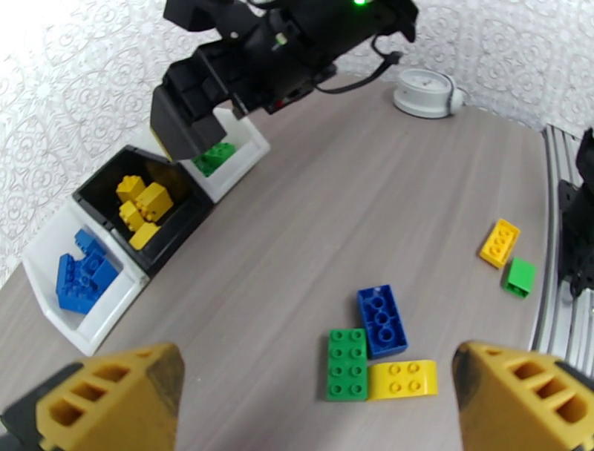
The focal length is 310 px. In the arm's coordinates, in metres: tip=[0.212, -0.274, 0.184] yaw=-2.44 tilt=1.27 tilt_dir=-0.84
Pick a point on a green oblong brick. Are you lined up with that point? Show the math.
Green oblong brick: at (347, 363)
Going straight down, the gripper lands at: (330, 422)
Offset right in the picture ≈ 0.015 m
Offset up in the picture ≈ 0.049 m
Picture right, in the arm's axes = (cos(yaw), sin(yaw)) = (cos(-2.44), sin(-2.44)) = (-0.764, -0.645)
Picture up, in the arm's axes = (-sin(yaw), cos(yaw)) = (0.645, -0.764)
Move = offset right × picture right + offset up × picture up = 0.015 × (-0.764, -0.645) + 0.049 × (0.645, -0.764) = (0.020, -0.047) m
Target = tip + move = (0.212, -0.274) + (0.020, -0.047) = (0.232, -0.321) m
Length of the move = √(0.020² + (-0.047)²) = 0.051 m
Lined up (within 0.02 m)? 0.051 ≥ 0.02, so no
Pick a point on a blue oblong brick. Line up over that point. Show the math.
Blue oblong brick: at (382, 321)
Going straight down, the gripper lands at: (330, 422)
Offset right in the picture ≈ 0.049 m
Offset up in the picture ≈ 0.089 m
Picture right, in the arm's axes = (cos(yaw), sin(yaw)) = (cos(-2.44), sin(-2.44)) = (-0.764, -0.645)
Picture up, in the arm's axes = (-sin(yaw), cos(yaw)) = (0.645, -0.764)
Move = offset right × picture right + offset up × picture up = 0.049 × (-0.764, -0.645) + 0.089 × (0.645, -0.764) = (0.020, -0.100) m
Target = tip + move = (0.212, -0.274) + (0.020, -0.100) = (0.232, -0.374) m
Length of the move = √(0.020² + (-0.100)²) = 0.102 m
Lined up before the move (within 0.02 m)? 0.102 ≥ 0.02, so no
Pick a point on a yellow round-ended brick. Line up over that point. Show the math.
Yellow round-ended brick: at (402, 379)
Going straight down, the gripper lands at: (330, 422)
Offset right in the picture ≈ 0.060 m
Offset up in the picture ≈ 0.029 m
Picture right, in the arm's axes = (cos(yaw), sin(yaw)) = (cos(-2.44), sin(-2.44)) = (-0.764, -0.645)
Picture up, in the arm's axes = (-sin(yaw), cos(yaw)) = (0.645, -0.764)
Move = offset right × picture right + offset up × picture up = 0.060 × (-0.764, -0.645) + 0.029 × (0.645, -0.764) = (-0.027, -0.061) m
Target = tip + move = (0.212, -0.274) + (-0.027, -0.061) = (0.185, -0.335) m
Length of the move = √((-0.027)² + (-0.061)²) = 0.067 m
Lined up before the move (within 0.02 m)? 0.067 ≥ 0.02, so no
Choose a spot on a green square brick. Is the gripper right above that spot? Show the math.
Green square brick: at (520, 277)
Going straight down, the gripper lands at: (330, 422)
Offset right in the picture ≈ 0.210 m
Offset up in the picture ≈ 0.113 m
Picture right, in the arm's axes = (cos(yaw), sin(yaw)) = (cos(-2.44), sin(-2.44)) = (-0.764, -0.645)
Picture up, in the arm's axes = (-sin(yaw), cos(yaw)) = (0.645, -0.764)
Move = offset right × picture right + offset up × picture up = 0.210 × (-0.764, -0.645) + 0.113 × (0.645, -0.764) = (-0.088, -0.222) m
Target = tip + move = (0.212, -0.274) + (-0.088, -0.222) = (0.124, -0.496) m
Length of the move = √((-0.088)² + (-0.222)²) = 0.239 m
Lined up (within 0.02 m)? 0.239 ≥ 0.02, so no
